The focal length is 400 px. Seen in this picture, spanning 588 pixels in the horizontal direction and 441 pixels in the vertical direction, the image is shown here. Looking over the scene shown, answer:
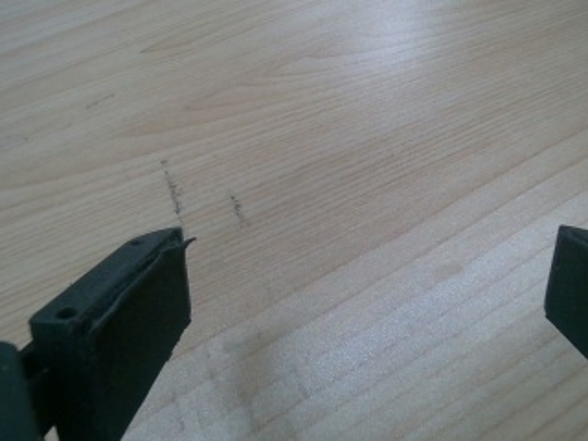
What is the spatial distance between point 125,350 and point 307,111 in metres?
0.130

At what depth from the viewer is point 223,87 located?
0.628 ft

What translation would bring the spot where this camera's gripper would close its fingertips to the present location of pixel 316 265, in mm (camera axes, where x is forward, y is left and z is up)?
(25, 10, -8)

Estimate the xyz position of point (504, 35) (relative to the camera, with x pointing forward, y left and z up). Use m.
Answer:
(0.183, -0.101, 0.089)

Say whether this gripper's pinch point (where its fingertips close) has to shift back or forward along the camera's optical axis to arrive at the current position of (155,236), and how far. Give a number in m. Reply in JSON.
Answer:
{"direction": "back", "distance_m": 0.021}

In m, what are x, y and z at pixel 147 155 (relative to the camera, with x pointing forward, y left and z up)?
(0.176, 0.062, 0.028)

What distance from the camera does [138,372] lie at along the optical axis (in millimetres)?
77

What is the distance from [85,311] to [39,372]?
0.011 metres

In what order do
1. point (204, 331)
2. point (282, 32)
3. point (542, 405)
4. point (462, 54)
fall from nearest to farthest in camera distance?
point (542, 405) → point (204, 331) → point (462, 54) → point (282, 32)

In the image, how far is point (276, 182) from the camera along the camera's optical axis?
6.21 inches

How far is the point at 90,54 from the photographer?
22.1 centimetres

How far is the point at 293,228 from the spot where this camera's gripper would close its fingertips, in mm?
38

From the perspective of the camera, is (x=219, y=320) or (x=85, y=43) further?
(x=85, y=43)

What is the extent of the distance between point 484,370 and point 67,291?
0.107 metres

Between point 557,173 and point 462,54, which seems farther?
point 462,54

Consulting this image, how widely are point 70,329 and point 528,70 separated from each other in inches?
7.60

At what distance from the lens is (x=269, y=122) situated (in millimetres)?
175

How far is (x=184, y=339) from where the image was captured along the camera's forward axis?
13.1 centimetres

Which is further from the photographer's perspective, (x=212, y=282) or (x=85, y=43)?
(x=85, y=43)

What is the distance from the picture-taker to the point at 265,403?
0.117m

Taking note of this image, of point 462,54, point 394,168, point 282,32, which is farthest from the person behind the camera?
point 282,32

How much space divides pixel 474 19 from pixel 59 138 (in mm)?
207

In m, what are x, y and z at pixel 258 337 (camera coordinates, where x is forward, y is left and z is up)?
(0.127, 0.011, -0.037)

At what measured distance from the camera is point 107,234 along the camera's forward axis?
0.157 metres

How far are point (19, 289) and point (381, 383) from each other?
0.431ft

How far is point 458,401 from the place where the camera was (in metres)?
0.109

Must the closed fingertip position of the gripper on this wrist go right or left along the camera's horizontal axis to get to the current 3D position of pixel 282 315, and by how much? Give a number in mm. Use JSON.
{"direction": "left", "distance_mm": 22}
